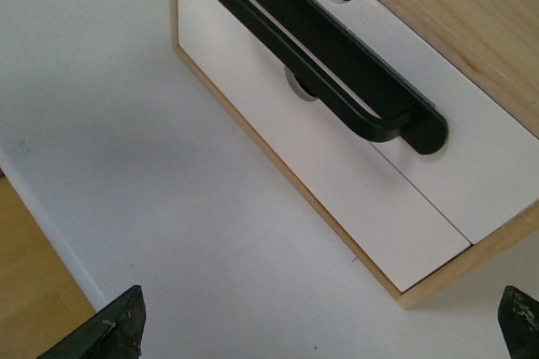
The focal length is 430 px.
> How far in front of the tool tip does the handle near column 321, row 46 sit along the gripper's pointing direction, ignoring sideways offset? [metres] Roughly is fine.
0.19 m
> Is the handle near column 321, row 46 located at the right of the gripper, in this picture? (Y/N)
Y
> In the picture from the camera on the wrist, what's the up/down difference between the handle near column 321, row 46 and the gripper's direction line? [metres] Roughly is fine.
Up by 0.02 m
